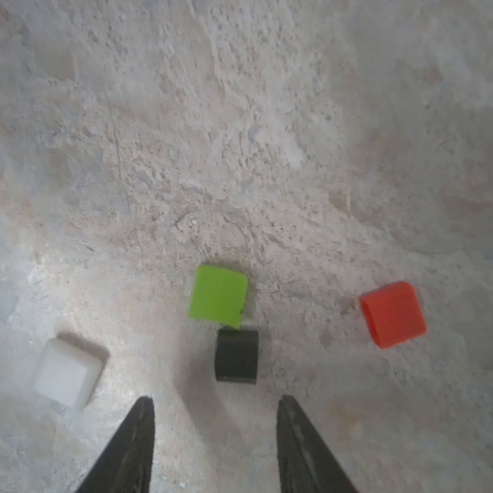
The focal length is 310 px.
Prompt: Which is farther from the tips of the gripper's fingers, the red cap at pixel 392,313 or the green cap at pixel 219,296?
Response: red cap

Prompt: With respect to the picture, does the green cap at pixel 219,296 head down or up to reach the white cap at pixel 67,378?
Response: down

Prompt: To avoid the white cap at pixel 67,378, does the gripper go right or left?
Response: right

